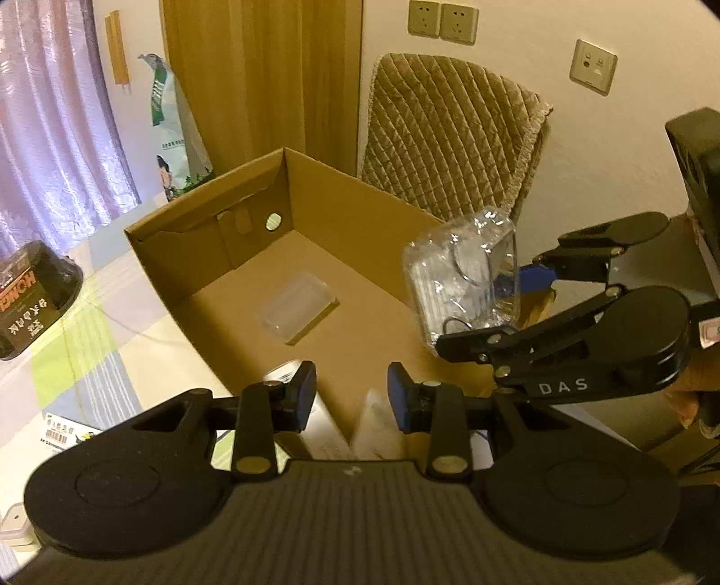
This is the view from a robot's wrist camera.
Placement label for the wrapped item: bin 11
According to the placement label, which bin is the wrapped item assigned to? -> Bin 11
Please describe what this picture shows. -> A black gripper faces an open cardboard box on a table while another black gripper, at the right, holds a clear plastic-wrapped item over the box.
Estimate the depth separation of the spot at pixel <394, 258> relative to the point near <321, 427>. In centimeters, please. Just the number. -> 13.5
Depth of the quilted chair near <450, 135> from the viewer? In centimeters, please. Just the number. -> 64.3
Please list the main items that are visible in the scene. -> Cardboard box, grippers, plastic-wrapped item, chair, table, curtain, wall sockets
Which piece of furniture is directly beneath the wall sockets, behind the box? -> A quilted chair
